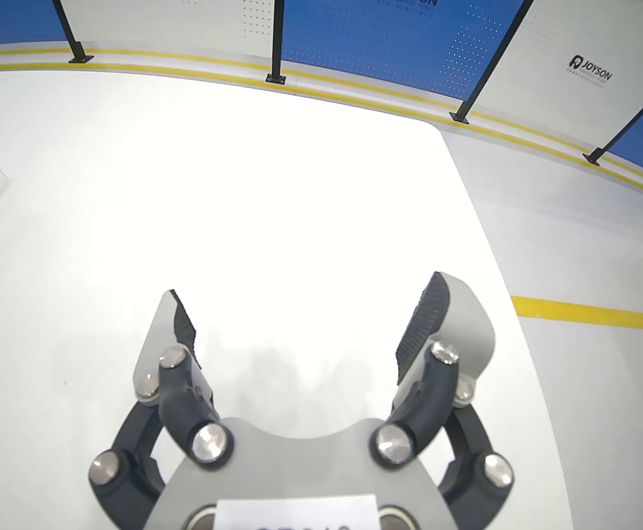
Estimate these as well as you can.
Operator: Between point <557, 397> and point <530, 439>, what's closest to the camera?
Robot: Point <530, 439>
Operator: From where this photo was taken, how far away is point <458, 245> (inches)? No need to be exact.
Robot: 11 inches
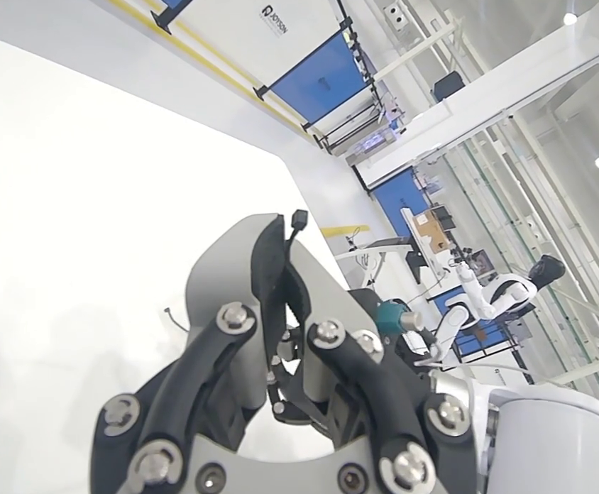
Operator: Between point <521, 213> and point <86, 333>, what's closest to the camera?
Robot: Point <86, 333>
Operator: From where this photo was taken, how far away is point <549, 23> (inches)? No need to be exact.
Robot: 163 inches
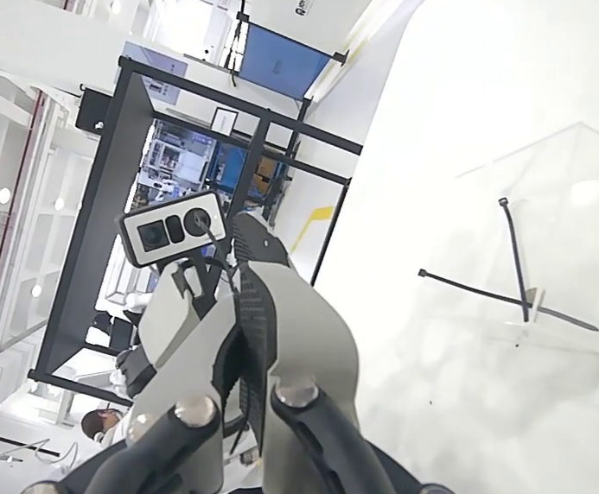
Operator: Between point <540, 282> and point <130, 67>, what's closest to the camera?
Robot: Point <540, 282>
Operator: From where this photo was taken, how far away is point <187, 40> (inches)? No need to be exact.
Robot: 164 inches
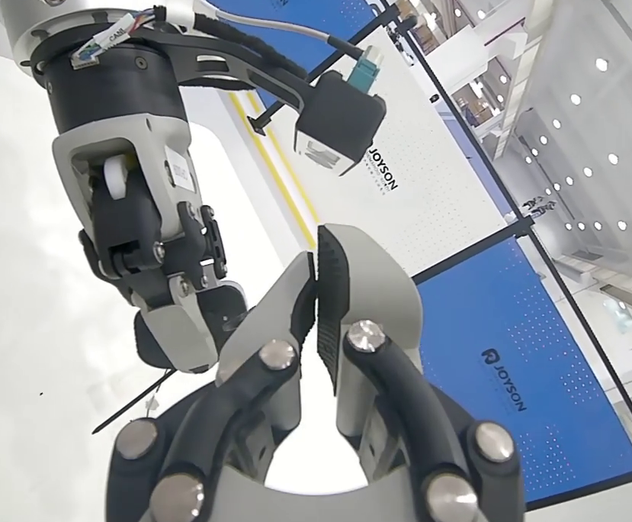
Operator: Between point <626, 235> and point <571, 340>, what's closest to the camera?
Robot: Point <571, 340>
Operator: From where this photo was taken, how far away is point <508, 392> (inches)? No need to be exact.
Robot: 65 inches
